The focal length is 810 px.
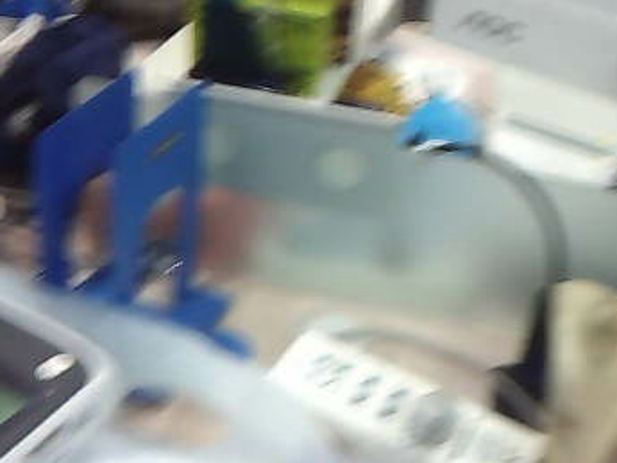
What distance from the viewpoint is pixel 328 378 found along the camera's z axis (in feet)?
1.93

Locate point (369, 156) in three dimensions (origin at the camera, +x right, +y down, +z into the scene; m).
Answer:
(0.047, -0.058, 0.626)

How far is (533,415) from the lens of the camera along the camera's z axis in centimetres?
62.2

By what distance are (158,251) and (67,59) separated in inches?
9.12

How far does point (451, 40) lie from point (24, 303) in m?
0.46

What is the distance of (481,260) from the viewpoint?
0.66 meters

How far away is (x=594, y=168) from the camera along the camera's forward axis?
2.987 ft

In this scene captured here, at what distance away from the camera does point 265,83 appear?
2.647 ft

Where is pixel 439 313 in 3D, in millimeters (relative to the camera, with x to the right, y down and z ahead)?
(114, 72, 703)

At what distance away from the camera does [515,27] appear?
0.75 meters

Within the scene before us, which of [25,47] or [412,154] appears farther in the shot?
[25,47]

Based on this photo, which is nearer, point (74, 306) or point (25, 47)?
point (74, 306)

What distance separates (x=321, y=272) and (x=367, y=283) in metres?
0.04

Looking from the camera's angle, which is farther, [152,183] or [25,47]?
[25,47]

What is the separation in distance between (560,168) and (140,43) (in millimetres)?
580

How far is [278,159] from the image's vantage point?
64.6cm

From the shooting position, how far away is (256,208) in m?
0.68
